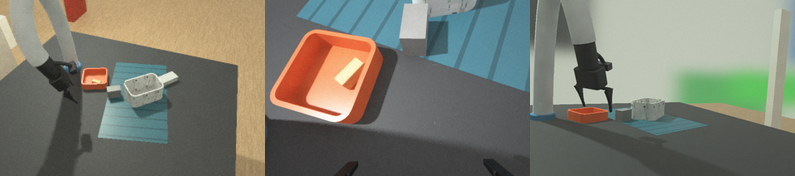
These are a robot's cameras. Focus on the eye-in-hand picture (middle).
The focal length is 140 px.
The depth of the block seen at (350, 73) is 20.6 cm.
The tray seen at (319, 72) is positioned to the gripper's left.
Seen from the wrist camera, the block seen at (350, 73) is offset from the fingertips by 9.7 cm to the left.
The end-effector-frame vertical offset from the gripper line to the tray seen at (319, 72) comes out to 7.8 cm up.
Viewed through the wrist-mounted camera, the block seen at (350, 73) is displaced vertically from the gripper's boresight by 7.6 cm up.
